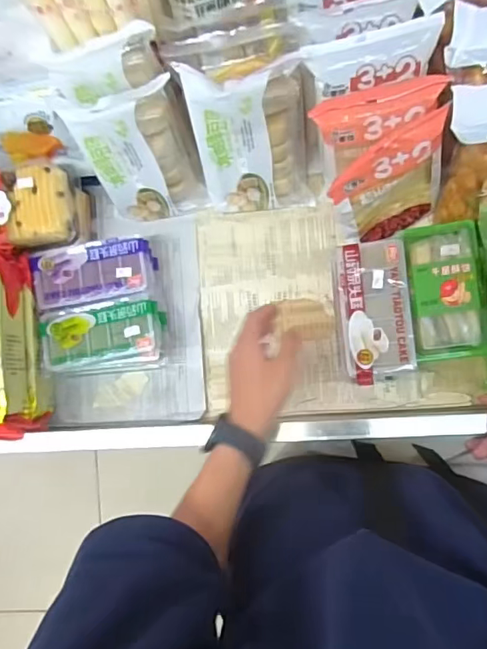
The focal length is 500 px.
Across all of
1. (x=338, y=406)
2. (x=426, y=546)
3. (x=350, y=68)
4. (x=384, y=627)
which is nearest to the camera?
(x=384, y=627)

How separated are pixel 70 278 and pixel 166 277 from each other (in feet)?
0.42

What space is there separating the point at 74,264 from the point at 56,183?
0.10 metres

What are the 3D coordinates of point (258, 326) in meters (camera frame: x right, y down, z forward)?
(0.016, 0.004, 0.544)

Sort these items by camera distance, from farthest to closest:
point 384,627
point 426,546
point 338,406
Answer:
point 338,406, point 426,546, point 384,627

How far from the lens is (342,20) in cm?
55.3

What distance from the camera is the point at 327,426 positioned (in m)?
1.25

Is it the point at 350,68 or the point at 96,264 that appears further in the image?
the point at 96,264

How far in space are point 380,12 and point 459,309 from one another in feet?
1.07

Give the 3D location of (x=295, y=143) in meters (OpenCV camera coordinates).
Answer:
(0.062, -0.216, 0.619)

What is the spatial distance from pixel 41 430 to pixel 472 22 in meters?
0.66

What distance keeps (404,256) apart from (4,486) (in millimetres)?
1771

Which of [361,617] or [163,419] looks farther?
[163,419]

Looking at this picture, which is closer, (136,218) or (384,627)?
(384,627)

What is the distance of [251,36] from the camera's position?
22.61 inches

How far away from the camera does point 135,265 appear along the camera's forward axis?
0.65m

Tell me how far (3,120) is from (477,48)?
0.53 m

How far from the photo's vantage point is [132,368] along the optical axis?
67.0 cm

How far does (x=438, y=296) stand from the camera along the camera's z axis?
23.03 inches

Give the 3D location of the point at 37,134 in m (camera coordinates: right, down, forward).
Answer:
(-0.260, -0.238, 0.641)

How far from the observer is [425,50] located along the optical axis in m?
0.54

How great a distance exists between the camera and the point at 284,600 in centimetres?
32.9

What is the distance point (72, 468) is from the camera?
194.8 cm
